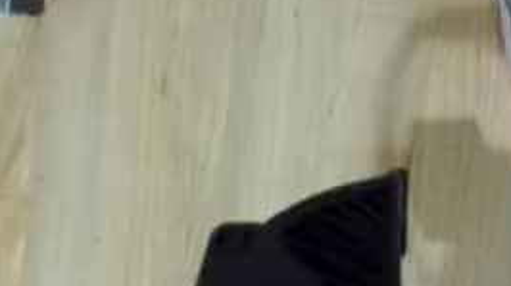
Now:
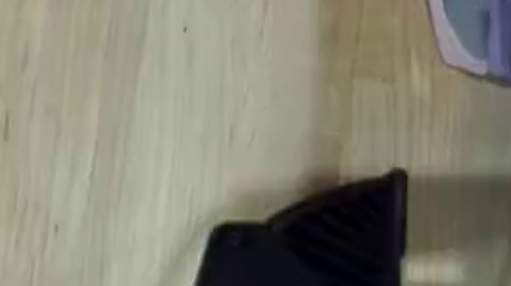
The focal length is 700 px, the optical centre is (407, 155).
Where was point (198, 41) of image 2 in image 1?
[306, 25]
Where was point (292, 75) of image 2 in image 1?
[380, 61]
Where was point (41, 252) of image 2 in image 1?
[191, 184]
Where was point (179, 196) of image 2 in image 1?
[290, 153]
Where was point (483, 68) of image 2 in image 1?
out of view
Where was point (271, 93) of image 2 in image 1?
[363, 74]
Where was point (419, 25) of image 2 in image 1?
[491, 23]
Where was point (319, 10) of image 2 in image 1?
[406, 4]
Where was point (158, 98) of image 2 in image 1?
[274, 72]
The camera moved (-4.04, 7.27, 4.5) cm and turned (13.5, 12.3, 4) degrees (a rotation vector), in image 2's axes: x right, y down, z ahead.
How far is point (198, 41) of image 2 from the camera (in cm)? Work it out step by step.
In image 1: (306, 25)
Lens distortion: small
With the camera's turn undone = (306, 25) rotated by (-13.5, -12.3, -4) degrees = (144, 202)
Disparity in y = 202 - 41 = 161 px
Pixels from centre = 202 - 155 = 47 px
Depth = (focal length × move down - pixels from centre × move ahead) / disparity = (700 × 7.27 - 47 × 4.5) / 161 = (5089 - 211.5) / 161 = 4877.5 / 161 = 30.3 cm
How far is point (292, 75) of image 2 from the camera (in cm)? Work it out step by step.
In image 1: (380, 61)
Lens distortion: small
With the camera's turn undone = (380, 61) rotated by (-13.5, -12.3, -4) degrees = (225, 234)
Disparity in y = 234 - 75 = 159 px
Pixels from centre = 234 - 155 = 79 px
Depth = (focal length × move down - pixels from centre × move ahead) / disparity = (700 × 7.27 - 79 × 4.5) / 159 = (5089 - 355.5) / 159 = 4733.5 / 159 = 29.8 cm
